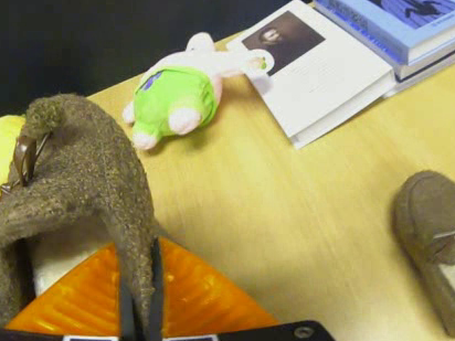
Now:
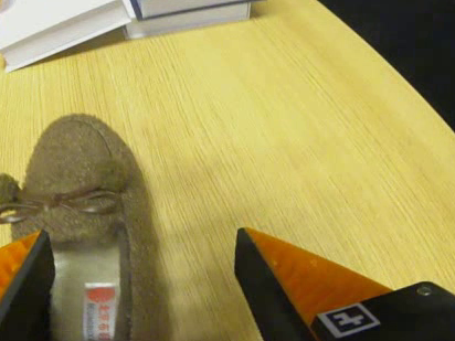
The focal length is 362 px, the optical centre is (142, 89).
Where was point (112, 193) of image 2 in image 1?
out of view
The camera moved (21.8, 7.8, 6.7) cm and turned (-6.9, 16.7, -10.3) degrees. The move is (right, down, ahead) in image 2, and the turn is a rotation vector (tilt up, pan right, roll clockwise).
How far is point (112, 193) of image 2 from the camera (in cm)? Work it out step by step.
Same point in image 1: out of view, so can't triangulate
Estimated depth ≈ 20.2 cm
